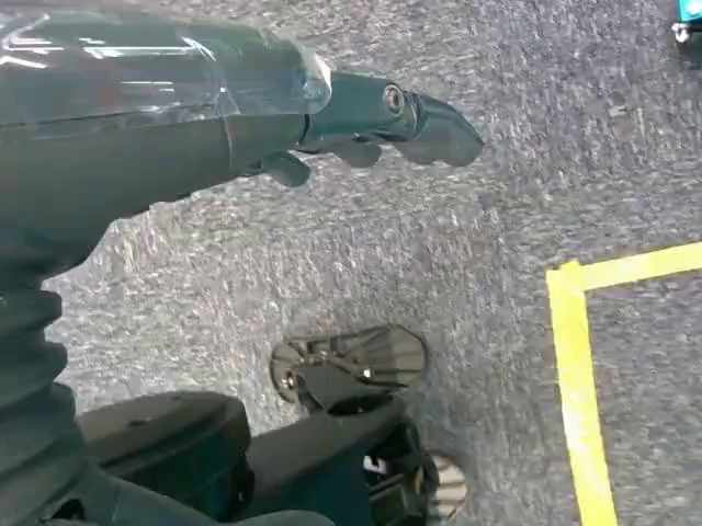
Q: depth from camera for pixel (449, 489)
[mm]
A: 465 millimetres.
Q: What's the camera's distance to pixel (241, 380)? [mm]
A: 562 millimetres.
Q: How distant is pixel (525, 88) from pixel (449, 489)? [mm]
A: 410 millimetres.
